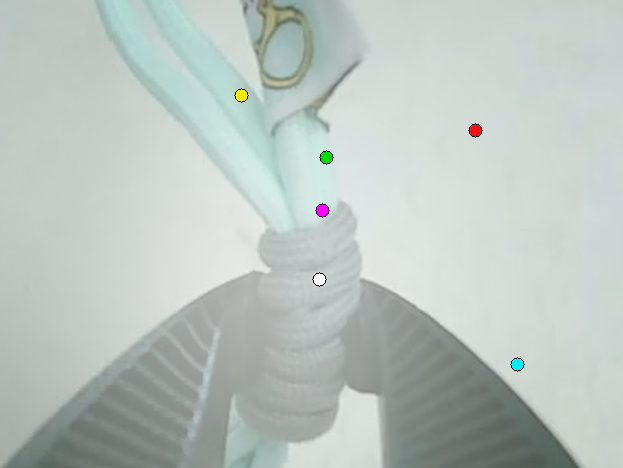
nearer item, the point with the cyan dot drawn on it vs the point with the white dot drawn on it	point with the white dot drawn on it
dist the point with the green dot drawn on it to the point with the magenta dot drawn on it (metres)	0.01
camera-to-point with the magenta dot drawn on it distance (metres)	0.13
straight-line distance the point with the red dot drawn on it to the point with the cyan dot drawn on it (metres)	0.09
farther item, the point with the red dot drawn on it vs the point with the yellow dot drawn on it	point with the red dot drawn on it
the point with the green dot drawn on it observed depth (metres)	0.13
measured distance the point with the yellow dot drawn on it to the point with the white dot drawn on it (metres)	0.03
